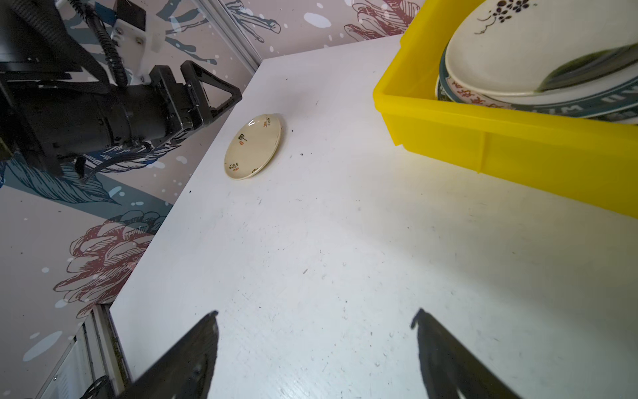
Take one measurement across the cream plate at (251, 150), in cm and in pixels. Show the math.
Physical span ≈ 15.0 cm
Opposite edges: (231, 177), (275, 115)
Span in pixels = √((275 − 231)² + (177 − 115)²) = 76 px
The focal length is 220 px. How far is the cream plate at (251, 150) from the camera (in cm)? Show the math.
Depth = focal length × physical span ÷ span in pixels = 220 × 15.0 ÷ 76 = 43.4 cm
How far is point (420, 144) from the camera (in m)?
0.26
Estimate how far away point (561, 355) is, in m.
0.17
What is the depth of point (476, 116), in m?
0.17
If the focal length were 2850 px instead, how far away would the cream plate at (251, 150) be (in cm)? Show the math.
Depth = focal length × physical span ÷ span in pixels = 2850 × 15.0 ÷ 76 = 562.5 cm
